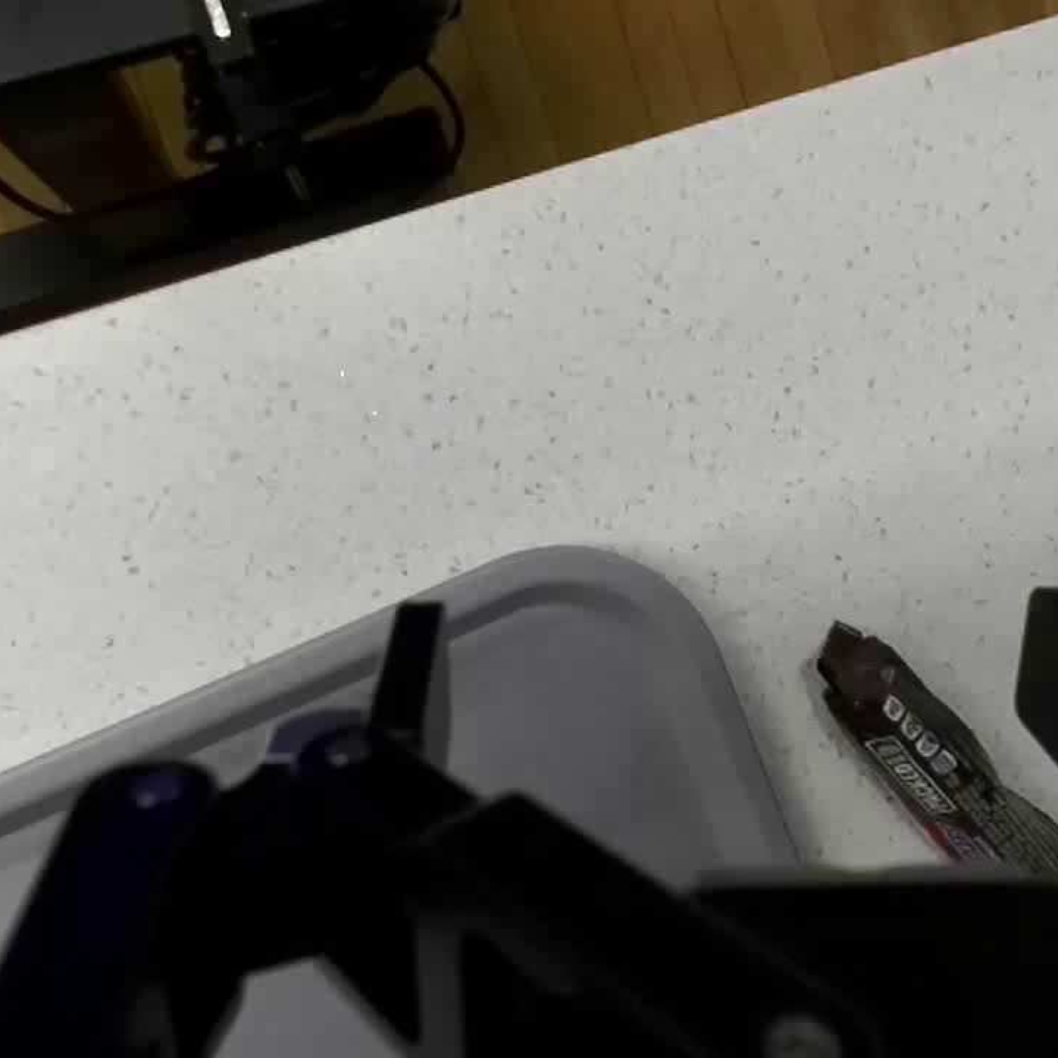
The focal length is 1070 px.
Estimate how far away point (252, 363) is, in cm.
33.6
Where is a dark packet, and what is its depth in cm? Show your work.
Pixel: (930, 739)
Opposite edges: (908, 812), (980, 743)
Span in pixels = √((980 − 908)² + (812 − 743)²) = 100 px
Real span ≈ 3.4 cm
Depth = focal length × real span ÷ span in pixels = 1070 × 3.4 ÷ 100 = 36.4 cm
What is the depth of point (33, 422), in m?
0.325
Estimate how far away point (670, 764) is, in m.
0.365
